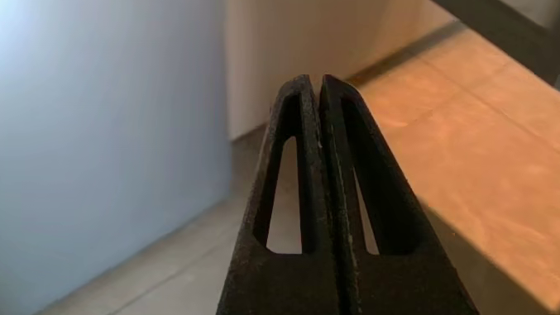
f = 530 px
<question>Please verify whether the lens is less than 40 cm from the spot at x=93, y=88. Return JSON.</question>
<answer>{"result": false}</answer>
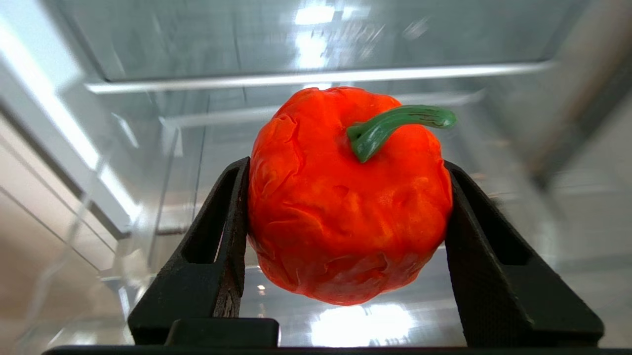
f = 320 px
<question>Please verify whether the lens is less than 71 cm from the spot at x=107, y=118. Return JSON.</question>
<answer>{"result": true}</answer>
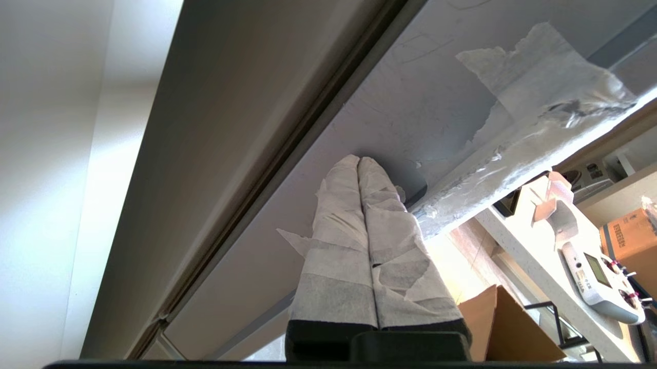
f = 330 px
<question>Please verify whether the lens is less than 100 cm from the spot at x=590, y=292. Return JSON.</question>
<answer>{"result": true}</answer>
